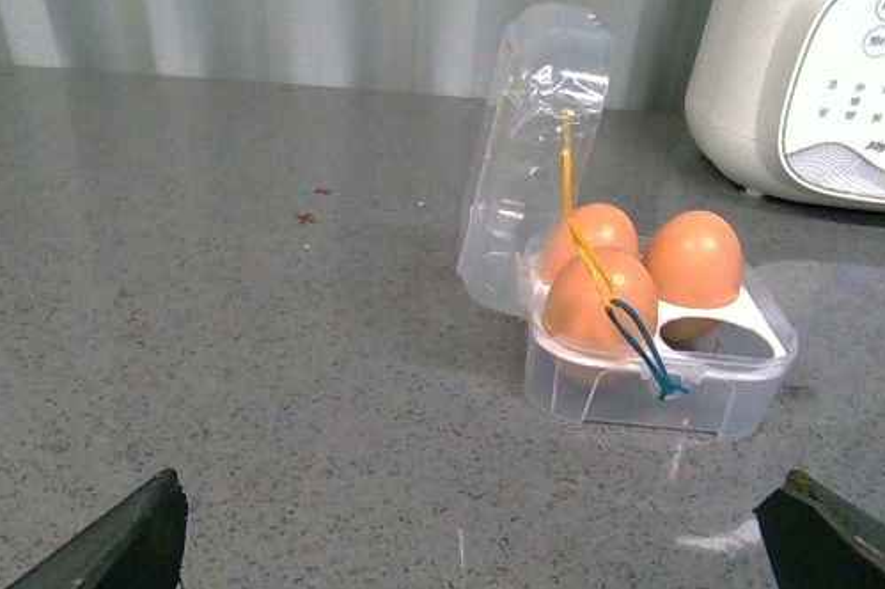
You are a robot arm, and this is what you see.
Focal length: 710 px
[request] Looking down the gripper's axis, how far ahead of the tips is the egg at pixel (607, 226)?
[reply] 7.8 in.
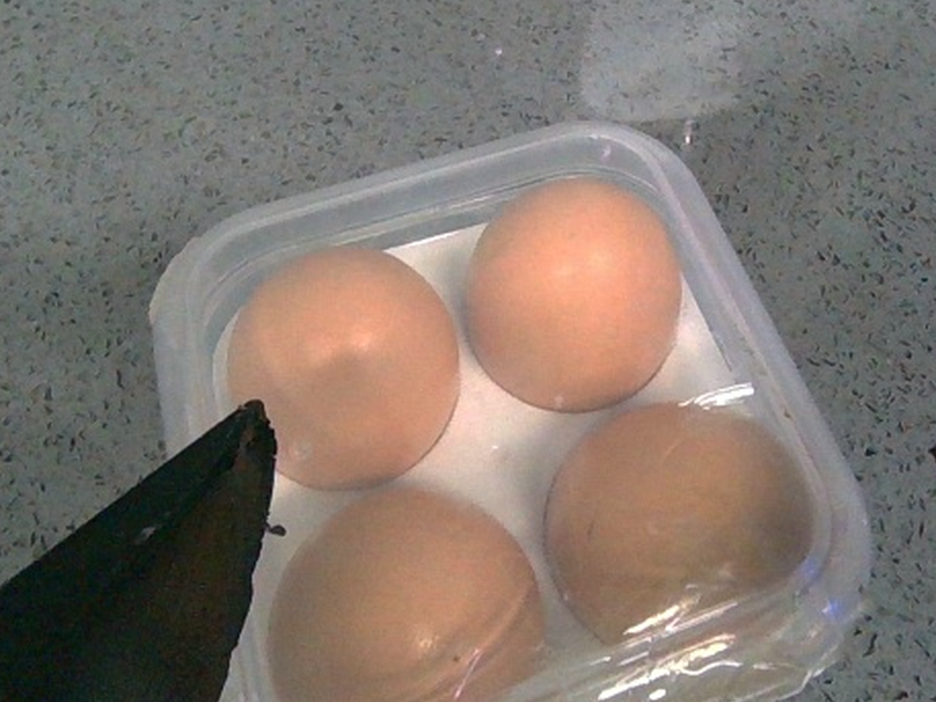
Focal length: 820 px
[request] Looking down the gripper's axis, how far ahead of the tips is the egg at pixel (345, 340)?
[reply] 1.0 in.
